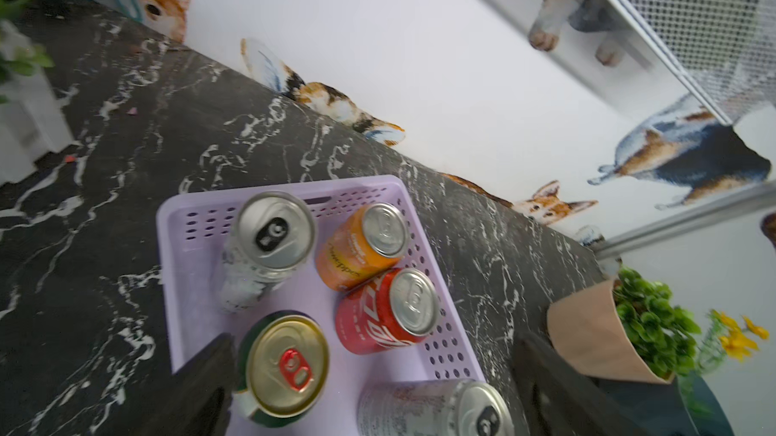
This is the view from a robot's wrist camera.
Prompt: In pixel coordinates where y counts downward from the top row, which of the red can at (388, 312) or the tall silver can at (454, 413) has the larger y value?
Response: The tall silver can

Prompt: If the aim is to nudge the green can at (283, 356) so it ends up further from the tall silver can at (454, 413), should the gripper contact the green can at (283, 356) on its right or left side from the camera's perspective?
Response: Right

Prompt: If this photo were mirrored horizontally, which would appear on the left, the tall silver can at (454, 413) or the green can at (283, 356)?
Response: The tall silver can

